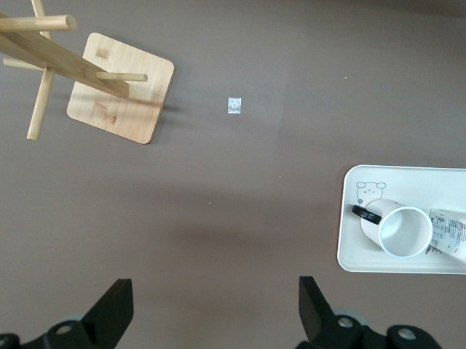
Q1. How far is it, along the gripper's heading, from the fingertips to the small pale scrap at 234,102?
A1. Only counting the approach direction, the small pale scrap at 234,102 is forward of the fingertip plane by 0.382 metres.

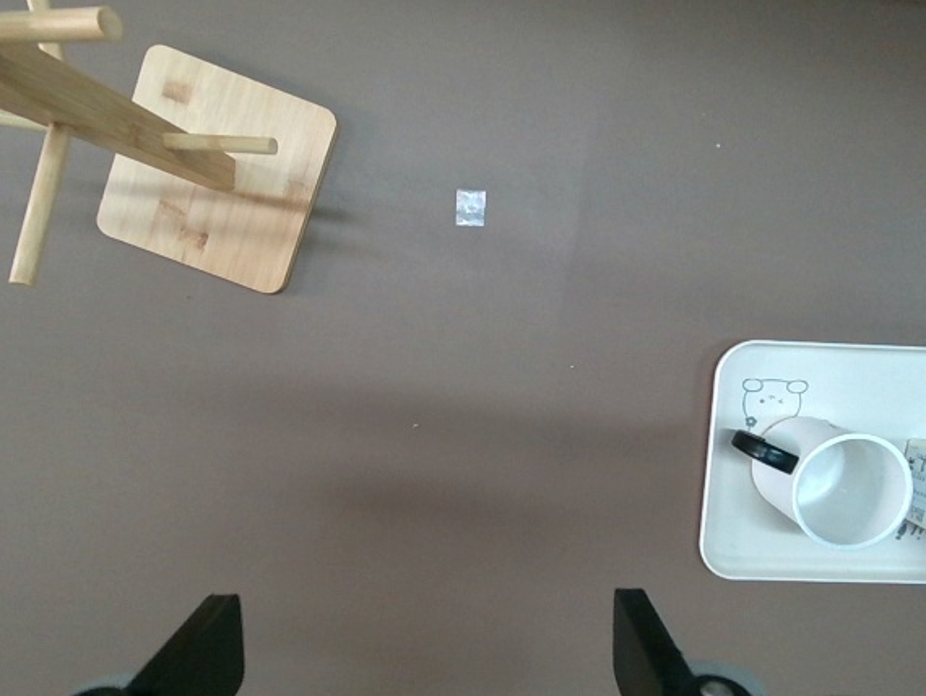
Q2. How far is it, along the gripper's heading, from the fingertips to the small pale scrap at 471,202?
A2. Only counting the approach direction, the small pale scrap at 471,202 is forward of the fingertip plane by 0.383 metres.

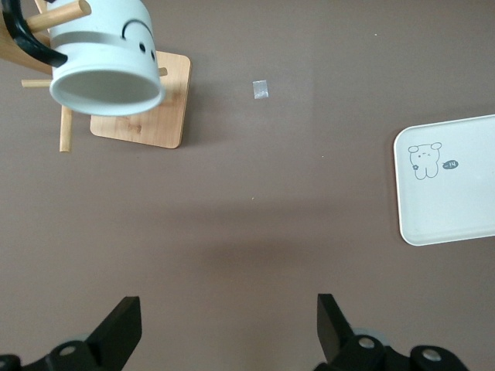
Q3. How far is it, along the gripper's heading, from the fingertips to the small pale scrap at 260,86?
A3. Only counting the approach direction, the small pale scrap at 260,86 is forward of the fingertip plane by 0.378 metres.

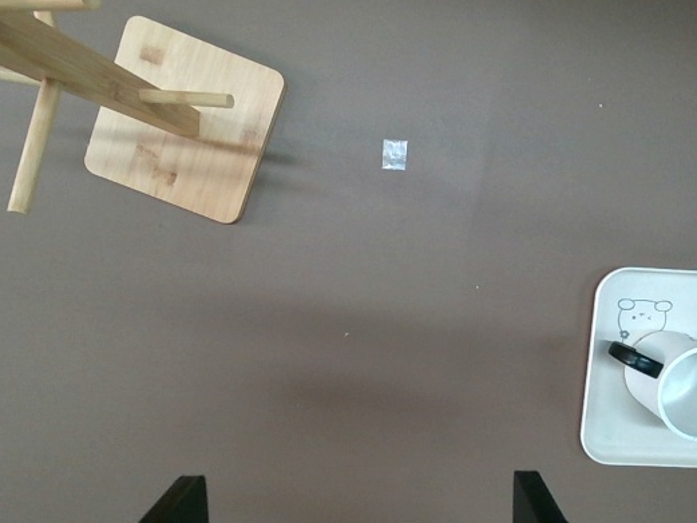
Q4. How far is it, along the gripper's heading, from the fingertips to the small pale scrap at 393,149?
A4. Only counting the approach direction, the small pale scrap at 393,149 is forward of the fingertip plane by 0.379 metres.

